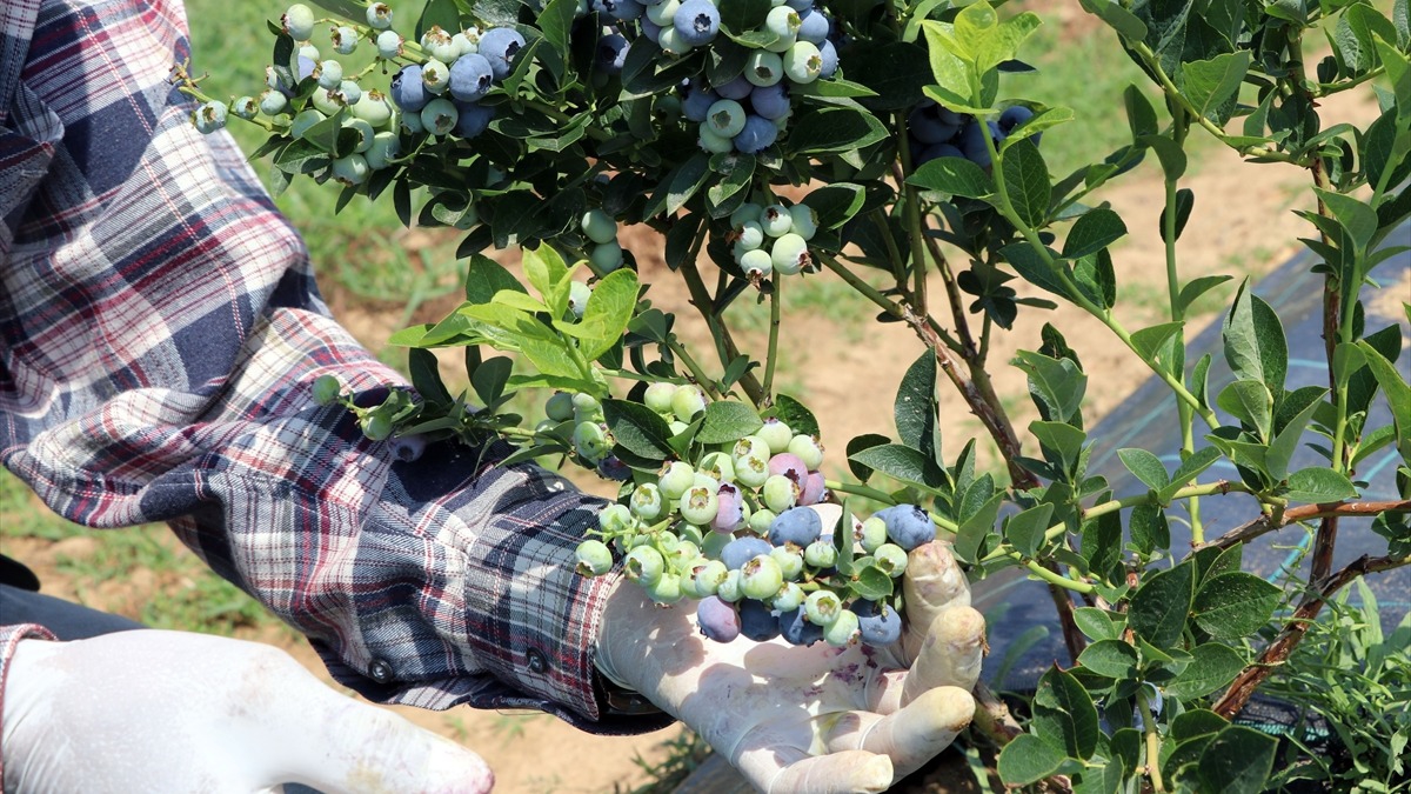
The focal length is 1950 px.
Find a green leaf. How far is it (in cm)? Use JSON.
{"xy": [1256, 341], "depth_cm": 82.3}
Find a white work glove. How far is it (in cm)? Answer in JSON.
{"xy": [811, 684], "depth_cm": 90.2}
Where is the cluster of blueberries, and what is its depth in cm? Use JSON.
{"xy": [747, 535], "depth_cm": 79.0}
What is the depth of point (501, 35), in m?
0.801
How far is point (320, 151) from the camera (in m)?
0.832
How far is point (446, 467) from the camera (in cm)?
109.3
